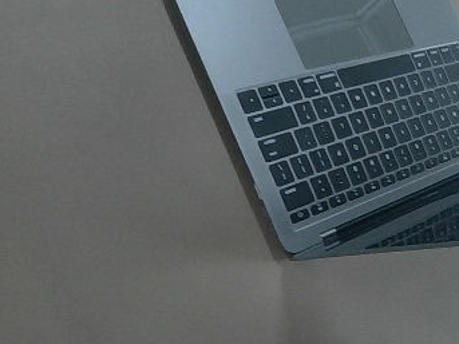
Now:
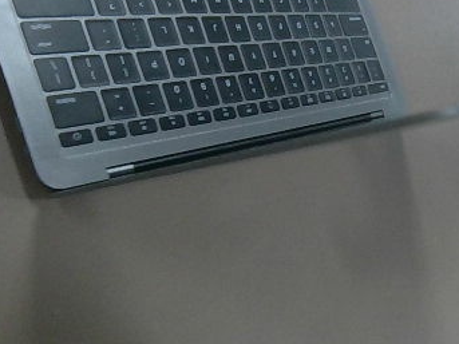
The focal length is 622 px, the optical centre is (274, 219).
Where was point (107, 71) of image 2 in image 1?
[311, 164]
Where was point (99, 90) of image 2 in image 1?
[308, 179]
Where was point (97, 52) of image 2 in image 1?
[303, 152]
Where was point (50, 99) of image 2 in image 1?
[281, 191]
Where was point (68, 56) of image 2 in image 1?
[287, 159]
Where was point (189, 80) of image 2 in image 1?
[362, 160]
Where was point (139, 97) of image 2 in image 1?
[333, 179]
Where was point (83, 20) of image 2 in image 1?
[292, 131]
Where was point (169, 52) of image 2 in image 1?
[347, 142]
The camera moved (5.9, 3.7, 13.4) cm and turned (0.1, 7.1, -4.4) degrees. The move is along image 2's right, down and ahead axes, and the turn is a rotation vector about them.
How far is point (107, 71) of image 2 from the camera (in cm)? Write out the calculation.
In image 1: (311, 164)
Lens distortion: small
With the camera's turn undone = (311, 164) rotated by (-0.1, -7.1, 4.4) degrees = (238, 165)
Parallax in x = 238 - 107 = 131 px
Pixels from centre = 238 - 274 = -36 px
Depth = (focal length * move right - pixels from centre * move ahead) / parallax = (622 * 5.9 - (-36) * 13.4) / 131 = (3669.8 - (-482.4)) / 131 = 4152.2 / 131 = 31.7 cm
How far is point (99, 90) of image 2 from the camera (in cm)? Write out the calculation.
In image 1: (308, 179)
Lens distortion: small
With the camera's turn undone = (308, 179) rotated by (-0.1, -7.1, 4.4) degrees = (234, 180)
Parallax in x = 234 - 99 = 135 px
Pixels from centre = 234 - 274 = -40 px
Depth = (focal length * move right - pixels from centre * move ahead) / parallax = (622 * 5.9 - (-40) * 13.4) / 135 = (3669.8 - (-536)) / 135 = 4205.8 / 135 = 31.2 cm
